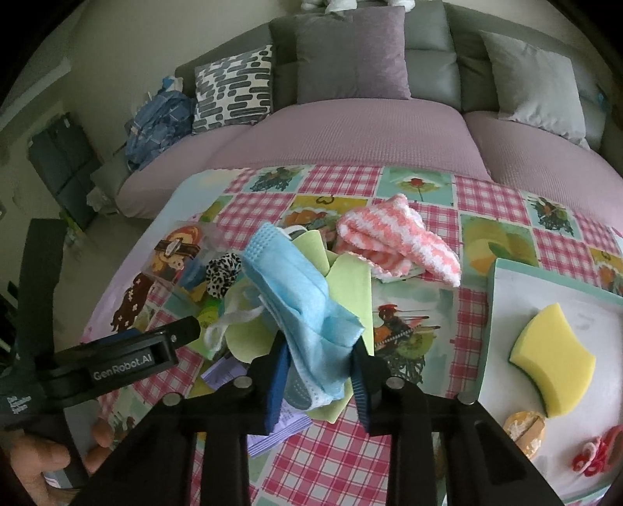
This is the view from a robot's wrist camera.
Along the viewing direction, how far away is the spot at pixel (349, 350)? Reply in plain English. The camera is separated from the spot at pixel (349, 350) by 4.2 inches.
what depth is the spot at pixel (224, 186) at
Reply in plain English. In camera coordinates, the spot at pixel (224, 186) has a depth of 17.6 inches.
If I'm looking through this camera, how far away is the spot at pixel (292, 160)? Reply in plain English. The camera depth at the spot at pixel (292, 160) is 18.1 inches.
